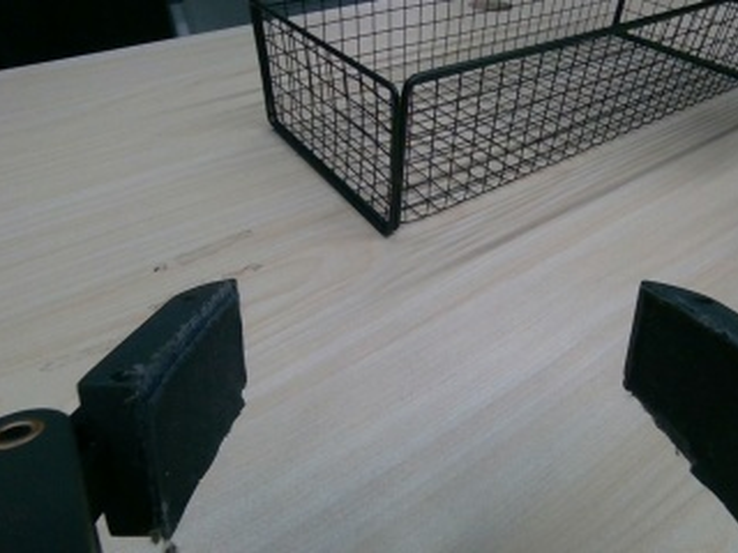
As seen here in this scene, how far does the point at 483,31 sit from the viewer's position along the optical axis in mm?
479

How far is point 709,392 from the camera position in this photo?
7.6 centimetres

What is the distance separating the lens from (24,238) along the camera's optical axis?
0.270m

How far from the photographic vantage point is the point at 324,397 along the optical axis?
0.642 feet

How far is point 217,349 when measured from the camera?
0.085 m

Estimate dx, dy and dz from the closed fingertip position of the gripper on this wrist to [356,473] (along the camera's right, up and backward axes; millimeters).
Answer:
(-19, -61, -60)

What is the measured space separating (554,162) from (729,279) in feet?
0.399

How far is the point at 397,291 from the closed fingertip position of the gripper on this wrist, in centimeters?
12.2

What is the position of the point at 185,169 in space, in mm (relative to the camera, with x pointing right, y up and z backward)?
(-113, 66, -314)

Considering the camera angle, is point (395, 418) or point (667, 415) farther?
point (395, 418)

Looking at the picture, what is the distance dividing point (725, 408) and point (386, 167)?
0.835 feet

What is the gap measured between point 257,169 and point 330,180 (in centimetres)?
5.0

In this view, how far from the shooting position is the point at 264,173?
308 millimetres

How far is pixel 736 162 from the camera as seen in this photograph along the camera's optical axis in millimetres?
307

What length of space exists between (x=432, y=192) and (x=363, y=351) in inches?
4.72

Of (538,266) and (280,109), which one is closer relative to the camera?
(538,266)

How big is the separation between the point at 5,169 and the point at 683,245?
1.303 feet

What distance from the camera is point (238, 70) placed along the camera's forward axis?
0.421m

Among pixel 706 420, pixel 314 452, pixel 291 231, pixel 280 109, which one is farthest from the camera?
pixel 280 109

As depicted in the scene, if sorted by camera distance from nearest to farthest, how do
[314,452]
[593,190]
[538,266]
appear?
[314,452], [538,266], [593,190]

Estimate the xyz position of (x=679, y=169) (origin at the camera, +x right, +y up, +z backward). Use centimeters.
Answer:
(19.4, 6.7, -30.2)

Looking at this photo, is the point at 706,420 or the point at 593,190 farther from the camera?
the point at 593,190

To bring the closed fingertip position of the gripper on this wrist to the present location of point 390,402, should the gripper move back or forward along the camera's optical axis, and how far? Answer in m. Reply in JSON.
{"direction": "forward", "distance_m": 0.080}

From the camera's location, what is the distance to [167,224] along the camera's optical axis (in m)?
0.275

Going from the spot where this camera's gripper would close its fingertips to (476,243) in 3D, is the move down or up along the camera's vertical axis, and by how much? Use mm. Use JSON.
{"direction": "up", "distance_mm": 25}

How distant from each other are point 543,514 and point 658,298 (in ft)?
0.347

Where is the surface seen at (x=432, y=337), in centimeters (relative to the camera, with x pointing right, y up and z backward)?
(2.8, -2.6, -21.5)
